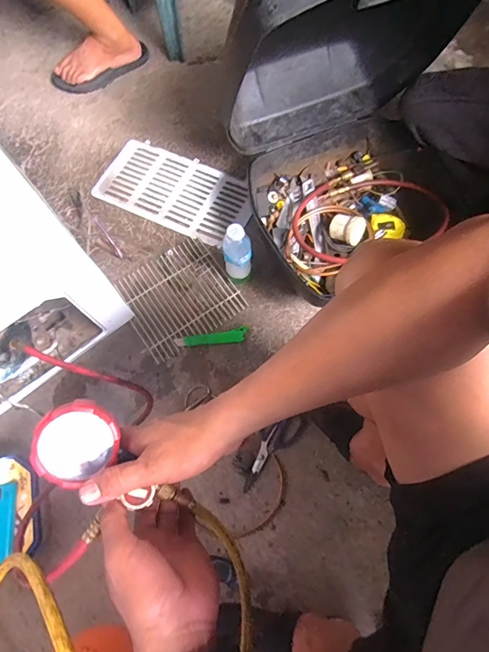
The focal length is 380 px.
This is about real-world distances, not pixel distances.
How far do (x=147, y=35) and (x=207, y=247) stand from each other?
2.598 ft

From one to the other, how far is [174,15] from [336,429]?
1.137 m

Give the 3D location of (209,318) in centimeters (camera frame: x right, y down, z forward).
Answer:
(-7.8, -1.6, 84.0)

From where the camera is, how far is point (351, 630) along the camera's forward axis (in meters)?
0.592

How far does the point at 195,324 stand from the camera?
0.835 m

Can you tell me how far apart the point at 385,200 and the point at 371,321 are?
28.39 inches

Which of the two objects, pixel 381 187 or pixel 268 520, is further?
pixel 381 187

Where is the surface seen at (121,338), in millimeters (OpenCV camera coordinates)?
(-269, 27, 826)

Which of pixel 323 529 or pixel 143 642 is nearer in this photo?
pixel 143 642

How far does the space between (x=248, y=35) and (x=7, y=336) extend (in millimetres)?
618

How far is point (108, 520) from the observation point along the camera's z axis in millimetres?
312

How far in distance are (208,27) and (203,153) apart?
0.502 meters

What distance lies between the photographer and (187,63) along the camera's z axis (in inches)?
44.83

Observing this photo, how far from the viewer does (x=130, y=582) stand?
275 millimetres

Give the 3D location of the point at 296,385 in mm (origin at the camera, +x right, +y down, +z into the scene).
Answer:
(42, 47, 303)

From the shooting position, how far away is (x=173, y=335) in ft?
2.707

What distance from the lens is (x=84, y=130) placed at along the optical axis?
1.046 metres

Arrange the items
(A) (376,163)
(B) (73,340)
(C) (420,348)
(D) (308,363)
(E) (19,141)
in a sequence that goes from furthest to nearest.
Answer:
(E) (19,141) > (A) (376,163) > (B) (73,340) > (D) (308,363) > (C) (420,348)

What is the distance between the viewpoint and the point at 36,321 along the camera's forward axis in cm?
80.1

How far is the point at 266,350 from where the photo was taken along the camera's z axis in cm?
82.0

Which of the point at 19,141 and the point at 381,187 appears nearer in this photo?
the point at 381,187

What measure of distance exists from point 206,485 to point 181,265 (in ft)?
1.547

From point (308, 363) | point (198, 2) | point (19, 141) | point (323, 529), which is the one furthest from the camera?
point (198, 2)
